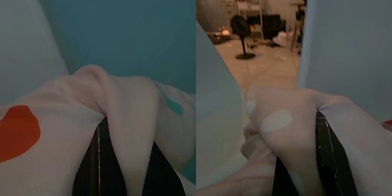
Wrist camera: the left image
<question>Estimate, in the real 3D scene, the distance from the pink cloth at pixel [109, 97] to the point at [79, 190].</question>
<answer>41 millimetres</answer>
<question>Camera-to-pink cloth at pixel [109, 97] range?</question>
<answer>103 millimetres</answer>
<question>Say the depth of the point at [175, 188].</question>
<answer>72 millimetres</answer>
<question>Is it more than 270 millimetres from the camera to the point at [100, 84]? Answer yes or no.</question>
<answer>No</answer>
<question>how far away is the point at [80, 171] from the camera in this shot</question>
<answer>77 millimetres</answer>
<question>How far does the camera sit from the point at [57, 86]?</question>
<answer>133 millimetres</answer>
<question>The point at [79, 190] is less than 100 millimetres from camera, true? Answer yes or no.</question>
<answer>Yes</answer>
